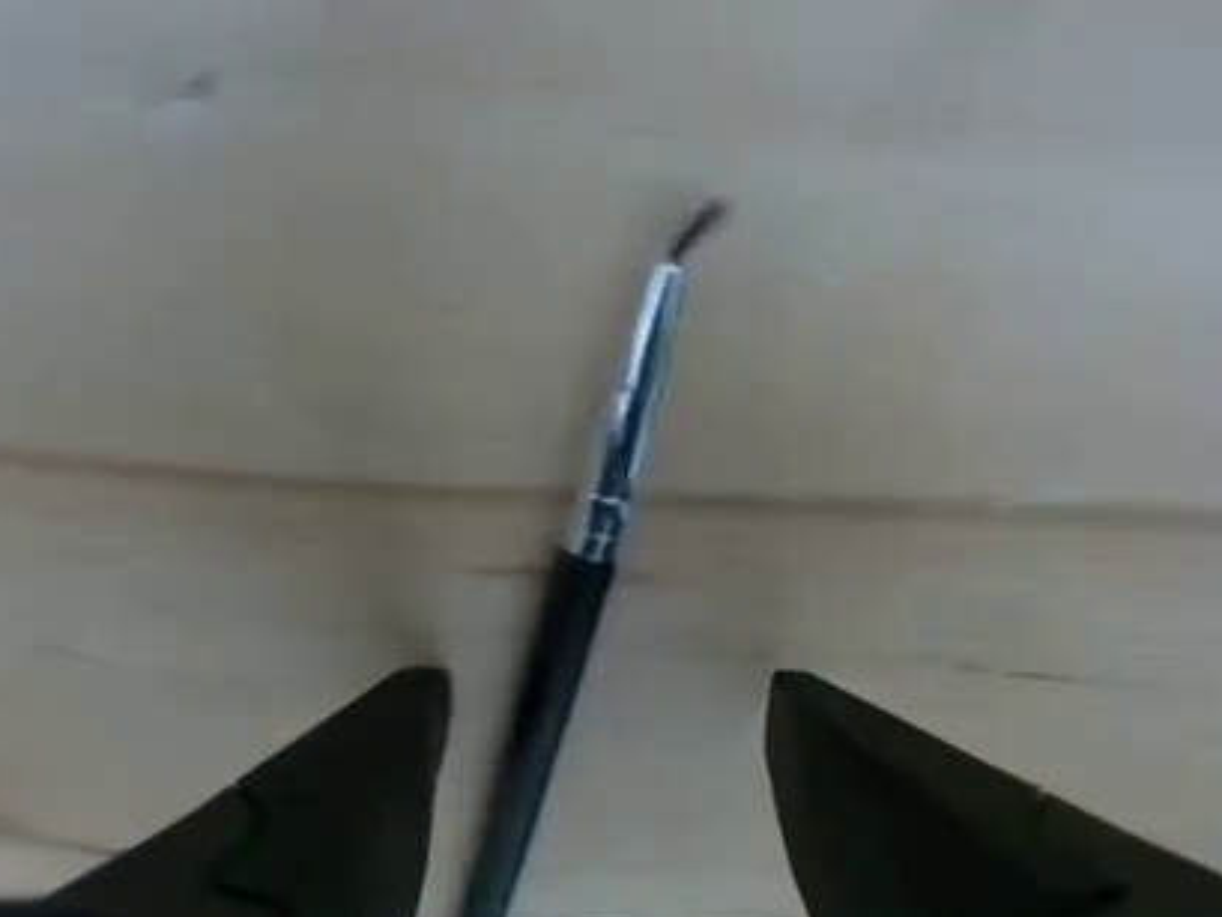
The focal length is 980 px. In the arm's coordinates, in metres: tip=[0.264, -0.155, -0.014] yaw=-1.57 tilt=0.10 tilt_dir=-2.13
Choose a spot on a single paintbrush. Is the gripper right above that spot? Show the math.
Single paintbrush: pixel (584, 569)
Going straight down, the gripper lands at: (604, 706)
Offset right in the image ≈ -0.003 m
Offset up in the image ≈ 0.017 m
Image right, in the arm's axes = (cos(yaw), sin(yaw)) = (cos(-1.57), sin(-1.57)) = (0.001, -1.000)
Image up, in the arm's axes = (-sin(yaw), cos(yaw)) = (1.000, 0.001)
Move = offset right * image right + offset up * image up = -0.003 * (0.001, -1.000) + 0.017 * (1.000, 0.001) = (0.017, 0.003) m
New position = tip + move = (0.264, -0.155) + (0.017, 0.003) = (0.281, -0.152) m
Length of the move = sqrt(0.017^2 + 0.003^2) = 0.017 m
Lined up (within 0.02 m)? 0.017 < 0.02, so yes
